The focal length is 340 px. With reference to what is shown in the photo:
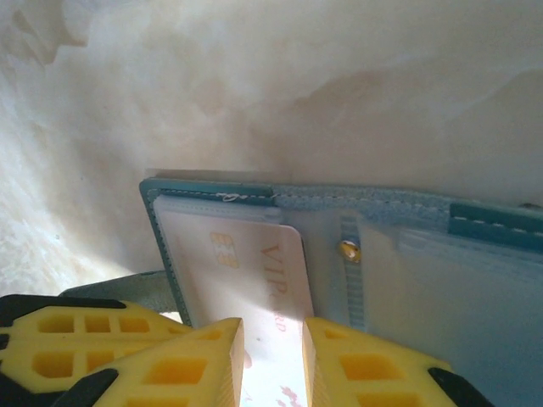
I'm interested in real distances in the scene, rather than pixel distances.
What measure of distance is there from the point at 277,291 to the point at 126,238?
0.087 metres

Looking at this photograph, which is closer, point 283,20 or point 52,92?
point 283,20

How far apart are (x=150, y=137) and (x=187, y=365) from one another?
0.242 ft

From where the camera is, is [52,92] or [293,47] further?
[52,92]

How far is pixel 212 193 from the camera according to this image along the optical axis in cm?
10.1

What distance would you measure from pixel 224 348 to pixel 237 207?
3.8 cm

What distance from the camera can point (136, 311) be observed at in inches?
4.98

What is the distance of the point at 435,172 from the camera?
66 millimetres

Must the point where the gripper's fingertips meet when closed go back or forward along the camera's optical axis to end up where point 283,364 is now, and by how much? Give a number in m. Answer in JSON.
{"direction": "forward", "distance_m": 0.017}

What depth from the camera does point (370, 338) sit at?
7.5cm

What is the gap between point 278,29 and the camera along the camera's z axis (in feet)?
0.236

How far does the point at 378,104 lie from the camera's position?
67mm

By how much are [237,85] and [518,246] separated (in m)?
0.070

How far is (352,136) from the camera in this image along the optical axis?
0.240ft

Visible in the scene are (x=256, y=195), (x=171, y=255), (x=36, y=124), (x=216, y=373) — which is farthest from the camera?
(x=36, y=124)

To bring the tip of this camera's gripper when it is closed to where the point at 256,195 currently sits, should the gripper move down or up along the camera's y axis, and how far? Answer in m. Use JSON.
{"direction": "up", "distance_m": 0.039}

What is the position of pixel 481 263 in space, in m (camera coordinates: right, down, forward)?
(0.042, 0.011, 0.066)

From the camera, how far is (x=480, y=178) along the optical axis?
2.46 inches

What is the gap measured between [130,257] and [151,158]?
0.063m

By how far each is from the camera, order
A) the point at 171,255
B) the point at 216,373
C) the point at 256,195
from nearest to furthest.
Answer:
1. the point at 216,373
2. the point at 256,195
3. the point at 171,255

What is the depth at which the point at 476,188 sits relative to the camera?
0.064 meters

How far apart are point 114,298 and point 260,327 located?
2.83 inches

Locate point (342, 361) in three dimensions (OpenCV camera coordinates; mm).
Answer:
(15, 32, 69)

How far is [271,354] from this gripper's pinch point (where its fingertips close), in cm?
2.3

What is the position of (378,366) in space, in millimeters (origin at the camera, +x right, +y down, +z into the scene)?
(23, 34, 71)

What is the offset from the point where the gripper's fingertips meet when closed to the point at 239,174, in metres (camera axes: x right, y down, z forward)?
(-0.010, -0.045, 0.003)
